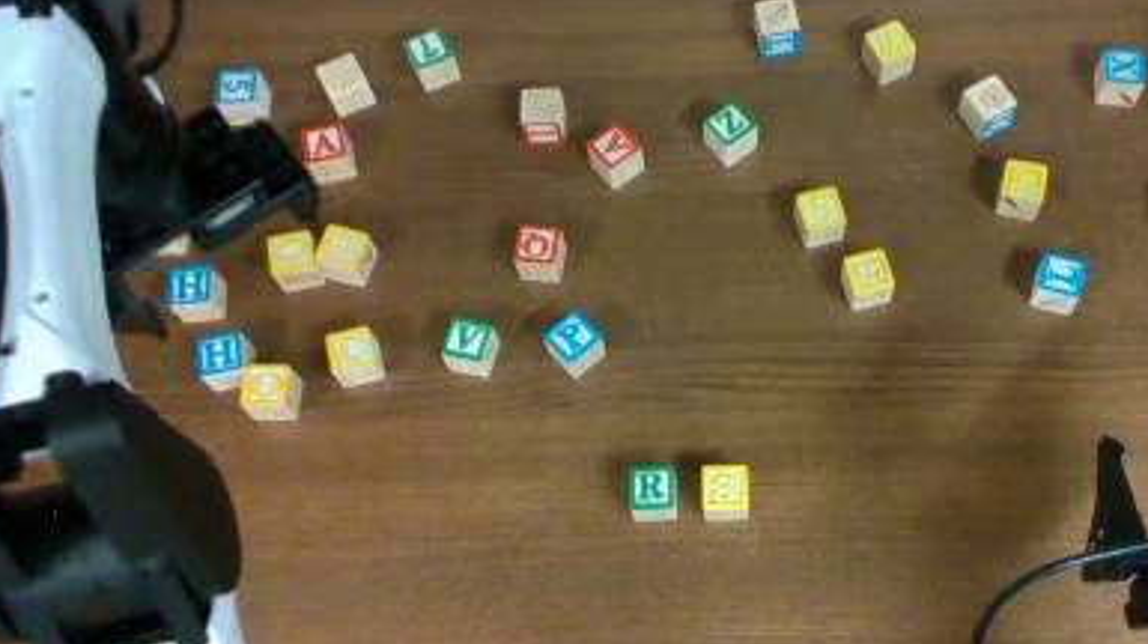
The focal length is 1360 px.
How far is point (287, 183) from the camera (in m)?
0.754
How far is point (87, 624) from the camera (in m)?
0.549
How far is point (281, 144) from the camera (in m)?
0.768
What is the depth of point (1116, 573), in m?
0.732
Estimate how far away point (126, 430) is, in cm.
49.3
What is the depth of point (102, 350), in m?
0.528
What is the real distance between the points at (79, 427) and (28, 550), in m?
0.079
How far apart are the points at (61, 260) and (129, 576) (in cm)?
12.6
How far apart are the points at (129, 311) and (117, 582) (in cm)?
24.3
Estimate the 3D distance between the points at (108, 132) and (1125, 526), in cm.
54.7
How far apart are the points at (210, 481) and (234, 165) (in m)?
0.232
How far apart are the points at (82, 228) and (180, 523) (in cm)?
12.9
